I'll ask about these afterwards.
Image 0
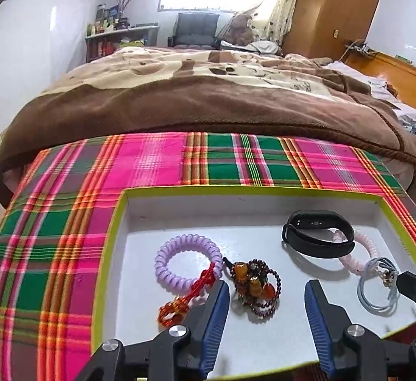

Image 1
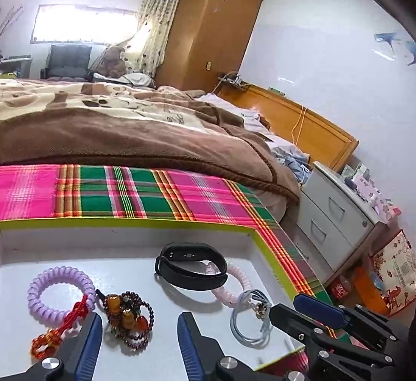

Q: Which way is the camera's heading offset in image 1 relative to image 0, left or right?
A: Right
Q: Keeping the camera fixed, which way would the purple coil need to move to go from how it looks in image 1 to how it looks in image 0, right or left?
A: Right
